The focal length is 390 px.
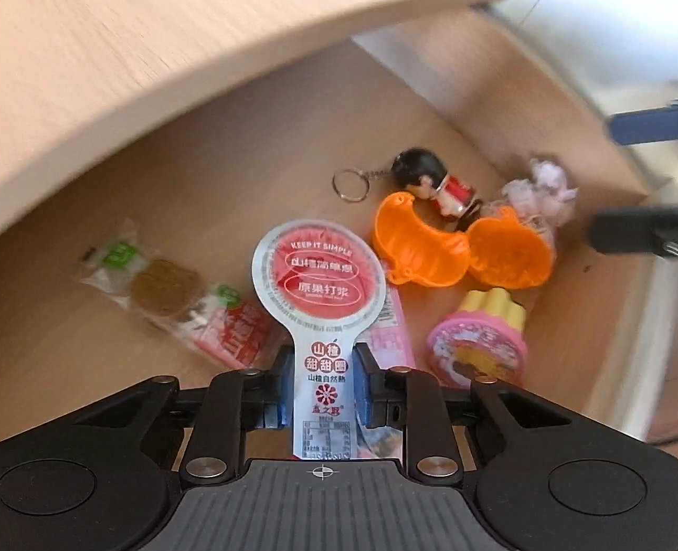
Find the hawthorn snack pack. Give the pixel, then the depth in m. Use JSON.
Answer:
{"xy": [319, 279], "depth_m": 0.148}

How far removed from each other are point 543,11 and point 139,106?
286mm

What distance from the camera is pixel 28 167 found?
71 millimetres

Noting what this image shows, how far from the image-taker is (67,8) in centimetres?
8.1

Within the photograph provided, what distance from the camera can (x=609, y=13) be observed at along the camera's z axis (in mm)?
183

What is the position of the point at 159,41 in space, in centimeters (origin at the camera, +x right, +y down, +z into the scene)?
(-4.9, -6.4, 8.7)

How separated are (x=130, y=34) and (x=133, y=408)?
100 mm

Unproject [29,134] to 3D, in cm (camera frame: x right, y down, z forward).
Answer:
(-7.3, -3.3, 6.8)

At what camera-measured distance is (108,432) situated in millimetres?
65

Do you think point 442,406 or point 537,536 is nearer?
point 537,536

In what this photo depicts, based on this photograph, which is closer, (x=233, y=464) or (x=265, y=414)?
(x=233, y=464)

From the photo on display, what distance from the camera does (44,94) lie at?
0.233 feet

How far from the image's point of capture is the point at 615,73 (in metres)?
0.213

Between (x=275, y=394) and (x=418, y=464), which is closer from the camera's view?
(x=418, y=464)

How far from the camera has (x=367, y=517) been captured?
0.051 m

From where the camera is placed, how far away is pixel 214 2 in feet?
0.322

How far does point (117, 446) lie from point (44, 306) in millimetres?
154

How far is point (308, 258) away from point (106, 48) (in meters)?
0.103
